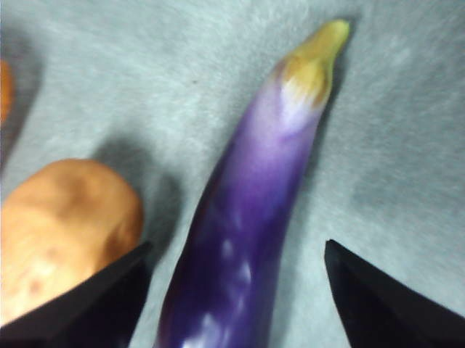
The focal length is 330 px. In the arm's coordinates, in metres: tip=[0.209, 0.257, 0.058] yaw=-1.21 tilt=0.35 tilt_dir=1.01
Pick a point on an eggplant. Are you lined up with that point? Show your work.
Eggplant: at (247, 210)
Where the gripper would land: (240, 251)
Error right in the picture: about 0.005 m
Error up in the picture: about 0.018 m
Picture right, in the arm's axes = (cos(yaw), sin(yaw)) = (cos(-1.21), sin(-1.21)) = (0.353, -0.936)
Picture up, in the arm's axes = (-sin(yaw), cos(yaw)) = (0.936, 0.353)
Move = error right * picture right + error up * picture up = 0.005 * (0.353, -0.936) + 0.018 * (0.936, 0.353) = (0.019, 0.002) m
Target = tip + move = (0.209, 0.257) + (0.019, 0.002) = (0.228, 0.259) m
Distance to move = sqrt(0.019^2 + 0.002^2) = 0.019 m
Lined up (within 0.02 m)? 0.019 < 0.02, so yes
